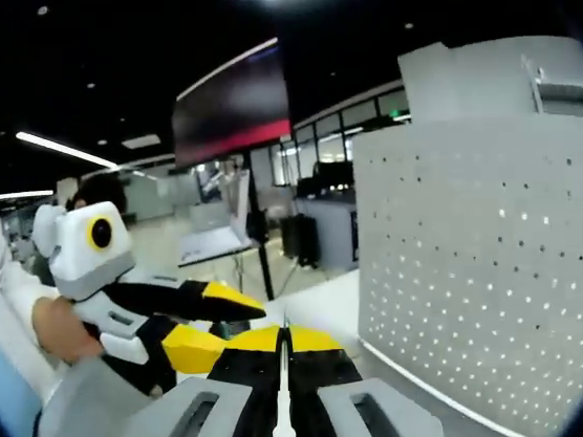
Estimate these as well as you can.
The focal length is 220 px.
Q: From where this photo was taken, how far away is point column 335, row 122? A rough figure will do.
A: around 178 in
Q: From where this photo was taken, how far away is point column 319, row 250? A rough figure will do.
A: around 105 in
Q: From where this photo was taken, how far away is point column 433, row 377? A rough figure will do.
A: around 8 in
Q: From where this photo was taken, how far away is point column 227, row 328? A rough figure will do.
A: around 17 in
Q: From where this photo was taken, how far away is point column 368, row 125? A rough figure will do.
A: around 150 in
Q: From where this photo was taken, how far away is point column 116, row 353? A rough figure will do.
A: around 3 in
